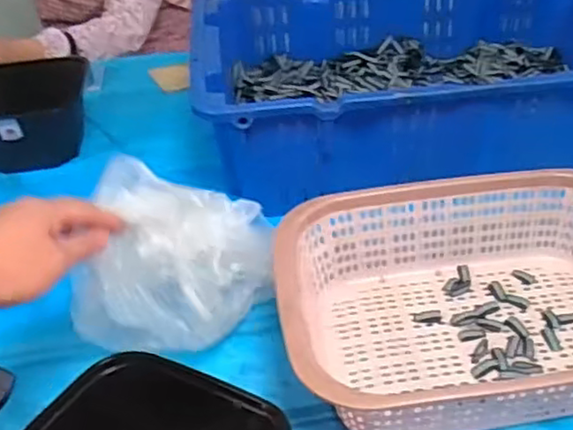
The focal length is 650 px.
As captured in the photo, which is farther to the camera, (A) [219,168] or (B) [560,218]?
(A) [219,168]

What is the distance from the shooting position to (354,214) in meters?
0.69

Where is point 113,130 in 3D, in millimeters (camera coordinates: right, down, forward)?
(-259, -129, 1021)

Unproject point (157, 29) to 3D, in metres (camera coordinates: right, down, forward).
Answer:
(-0.288, -0.420, 1.514)

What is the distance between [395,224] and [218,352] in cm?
22.9

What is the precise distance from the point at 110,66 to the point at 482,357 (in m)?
0.93

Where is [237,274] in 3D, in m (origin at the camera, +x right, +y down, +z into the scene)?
(-0.048, 0.058, 0.652)

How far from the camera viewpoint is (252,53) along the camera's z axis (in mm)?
1105

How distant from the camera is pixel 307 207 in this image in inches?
26.11

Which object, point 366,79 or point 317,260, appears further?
point 366,79

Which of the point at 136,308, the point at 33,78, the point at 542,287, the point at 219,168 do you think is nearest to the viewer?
the point at 136,308

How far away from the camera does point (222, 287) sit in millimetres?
624

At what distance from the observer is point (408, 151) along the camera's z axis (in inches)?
31.11

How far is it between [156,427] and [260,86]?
63.4 cm

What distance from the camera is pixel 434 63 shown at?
1114 millimetres

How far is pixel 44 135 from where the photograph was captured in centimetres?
94.2

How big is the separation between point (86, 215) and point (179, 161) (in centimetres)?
35.4

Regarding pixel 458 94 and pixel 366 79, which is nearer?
pixel 458 94

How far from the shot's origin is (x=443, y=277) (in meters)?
0.71

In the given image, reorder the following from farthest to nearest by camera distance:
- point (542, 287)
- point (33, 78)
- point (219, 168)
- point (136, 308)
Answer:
point (33, 78) → point (219, 168) → point (542, 287) → point (136, 308)

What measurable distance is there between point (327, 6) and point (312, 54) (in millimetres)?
85

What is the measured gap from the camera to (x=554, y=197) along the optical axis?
690 millimetres

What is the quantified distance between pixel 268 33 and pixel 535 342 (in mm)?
696
